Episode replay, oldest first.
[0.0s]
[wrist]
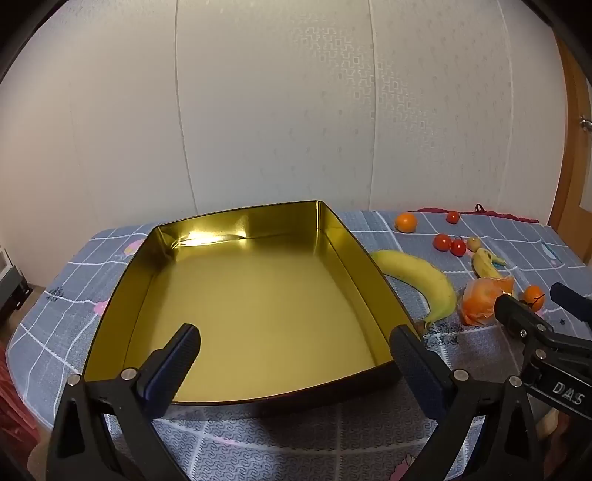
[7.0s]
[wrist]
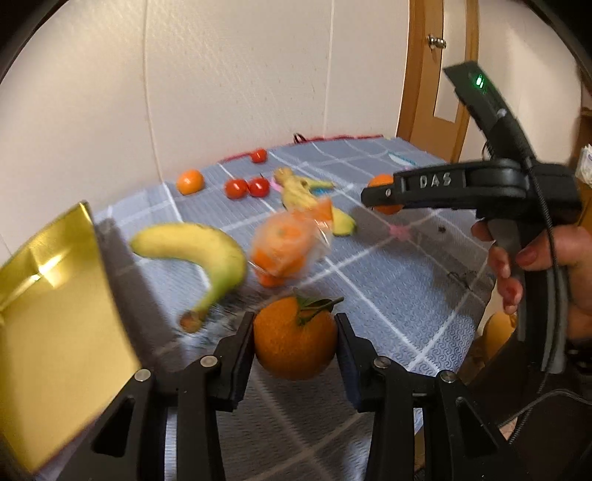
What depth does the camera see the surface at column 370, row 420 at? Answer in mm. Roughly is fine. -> roughly 106 millimetres
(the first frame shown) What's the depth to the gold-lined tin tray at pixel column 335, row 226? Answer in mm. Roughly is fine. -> roughly 303 millimetres
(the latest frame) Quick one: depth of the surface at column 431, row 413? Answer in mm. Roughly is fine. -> roughly 56 millimetres
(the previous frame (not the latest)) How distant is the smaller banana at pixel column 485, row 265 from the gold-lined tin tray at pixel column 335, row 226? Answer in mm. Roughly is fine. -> roughly 232 millimetres
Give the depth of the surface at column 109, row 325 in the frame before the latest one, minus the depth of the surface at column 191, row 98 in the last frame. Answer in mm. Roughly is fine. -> -128 millimetres
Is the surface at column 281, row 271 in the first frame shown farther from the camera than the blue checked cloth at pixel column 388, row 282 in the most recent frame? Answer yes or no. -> yes
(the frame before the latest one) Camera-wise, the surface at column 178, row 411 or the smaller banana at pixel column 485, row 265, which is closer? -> the surface at column 178, row 411
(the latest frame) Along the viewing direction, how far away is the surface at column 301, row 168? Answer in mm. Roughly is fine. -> roughly 363 millimetres
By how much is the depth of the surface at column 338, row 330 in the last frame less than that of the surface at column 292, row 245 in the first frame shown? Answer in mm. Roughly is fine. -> 238 millimetres
